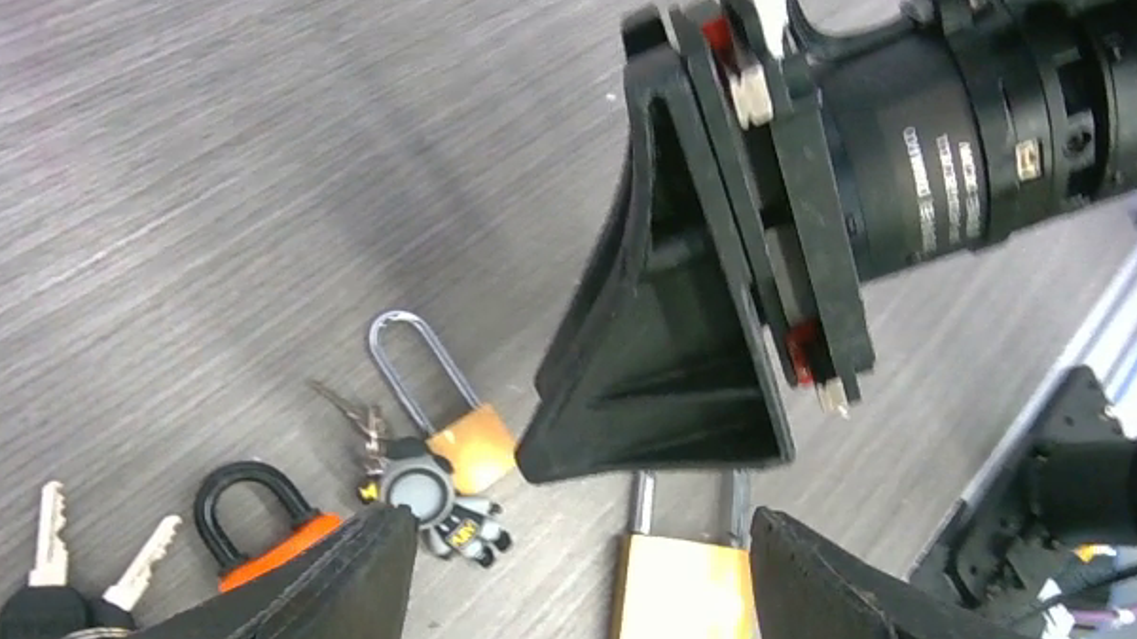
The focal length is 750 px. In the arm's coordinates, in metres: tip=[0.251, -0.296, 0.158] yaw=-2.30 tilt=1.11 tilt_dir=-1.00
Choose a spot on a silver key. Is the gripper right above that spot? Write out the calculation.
Silver key: pixel (52, 562)
Where the gripper would land: (402, 539)
Error right in the image ~ -0.105 m
Error up in the image ~ -0.008 m
Image right, in the arm's axes = (cos(yaw), sin(yaw)) = (cos(-2.30), sin(-2.30)) = (-0.666, -0.746)
Image up, in the arm's axes = (-sin(yaw), cos(yaw)) = (0.746, -0.666)
Move = error right * image right + error up * image up = -0.105 * (-0.666, -0.746) + (-0.008) * (0.746, -0.666) = (0.064, 0.084) m
Goal = tip + move = (0.251, -0.296) + (0.064, 0.084) = (0.315, -0.212) m
Distance to move = sqrt(0.064**2 + 0.084**2) = 0.106 m
Lined up (within 0.02 m)? 0.106 >= 0.02, so no
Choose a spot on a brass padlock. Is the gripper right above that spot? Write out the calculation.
Brass padlock: pixel (476, 442)
Where the gripper would land: (402, 539)
Error right in the image ~ 0.023 m
Error up in the image ~ 0.036 m
Image right, in the arm's axes = (cos(yaw), sin(yaw)) = (cos(-2.30), sin(-2.30)) = (-0.666, -0.746)
Image up, in the arm's axes = (-sin(yaw), cos(yaw)) = (0.746, -0.666)
Move = error right * image right + error up * image up = 0.023 * (-0.666, -0.746) + 0.036 * (0.746, -0.666) = (0.012, -0.041) m
Goal = tip + move = (0.251, -0.296) + (0.012, -0.041) = (0.263, -0.337) m
Distance to move = sqrt(0.012**2 + (-0.041)**2) = 0.043 m
Lined up (within 0.02 m)? 0.043 >= 0.02, so no
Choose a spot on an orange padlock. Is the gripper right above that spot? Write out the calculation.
Orange padlock: pixel (220, 547)
Where the gripper would land: (402, 539)
Error right in the image ~ -0.060 m
Error up in the image ~ -0.003 m
Image right, in the arm's axes = (cos(yaw), sin(yaw)) = (cos(-2.30), sin(-2.30)) = (-0.666, -0.746)
Image up, in the arm's axes = (-sin(yaw), cos(yaw)) = (0.746, -0.666)
Move = error right * image right + error up * image up = -0.060 * (-0.666, -0.746) + (-0.003) * (0.746, -0.666) = (0.038, 0.047) m
Goal = tip + move = (0.251, -0.296) + (0.038, 0.047) = (0.289, -0.249) m
Distance to move = sqrt(0.038**2 + 0.047**2) = 0.060 m
Lined up (within 0.02 m)? 0.060 >= 0.02, so no
